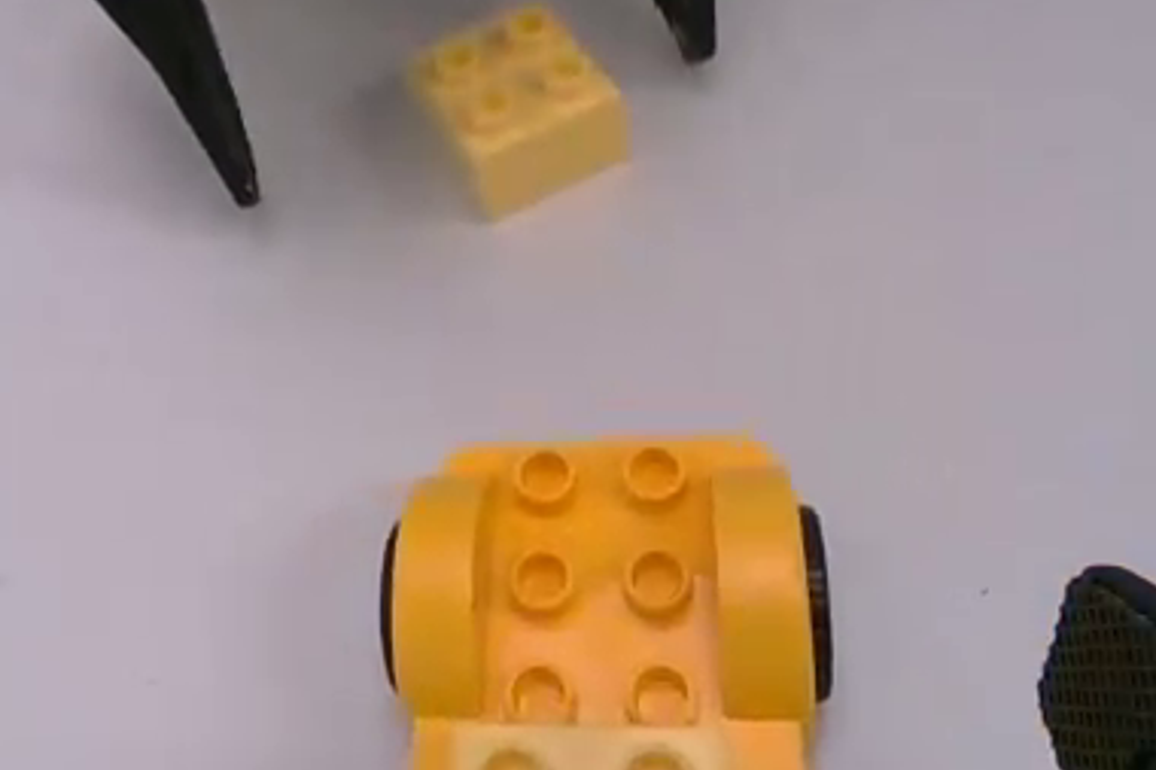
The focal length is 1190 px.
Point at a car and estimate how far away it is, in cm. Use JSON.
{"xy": [609, 588], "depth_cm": 16.7}
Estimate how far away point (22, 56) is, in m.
0.303
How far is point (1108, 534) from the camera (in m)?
0.180
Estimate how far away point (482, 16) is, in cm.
28.2
